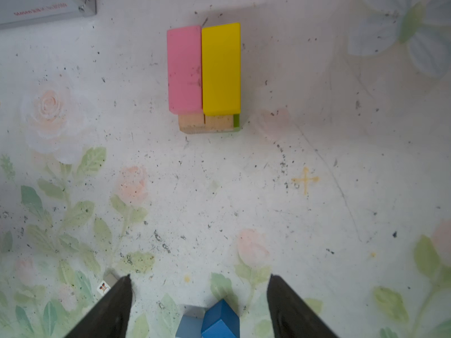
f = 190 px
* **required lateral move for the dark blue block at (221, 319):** right
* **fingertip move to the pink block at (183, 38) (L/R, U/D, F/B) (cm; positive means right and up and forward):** [-1.1, 11.3, 11.9]
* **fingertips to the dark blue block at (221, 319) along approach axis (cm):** 5.4
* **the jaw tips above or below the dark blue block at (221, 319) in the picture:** above
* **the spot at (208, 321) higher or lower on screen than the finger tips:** lower
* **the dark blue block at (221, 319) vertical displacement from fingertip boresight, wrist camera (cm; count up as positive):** -12.6
